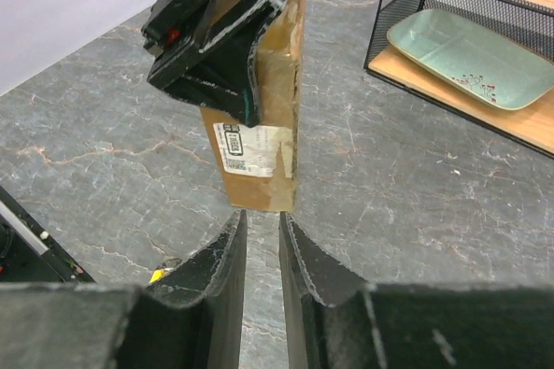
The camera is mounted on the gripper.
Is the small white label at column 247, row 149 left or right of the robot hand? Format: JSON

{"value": "left"}

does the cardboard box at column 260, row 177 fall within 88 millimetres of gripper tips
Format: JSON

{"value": false}

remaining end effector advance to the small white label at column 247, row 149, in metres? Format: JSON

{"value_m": 0.133}

